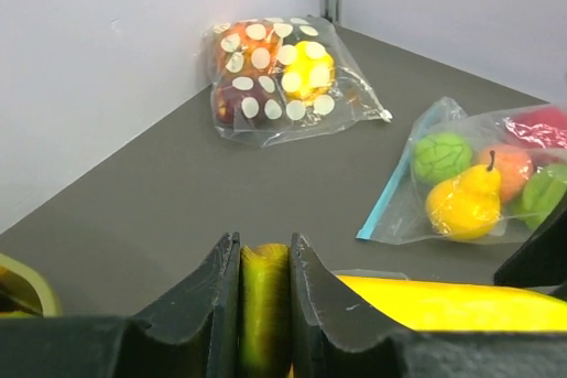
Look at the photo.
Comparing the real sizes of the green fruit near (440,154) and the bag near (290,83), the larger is the bag.
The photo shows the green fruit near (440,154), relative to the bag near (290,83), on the right.
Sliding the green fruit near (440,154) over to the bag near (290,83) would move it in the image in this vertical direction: up.
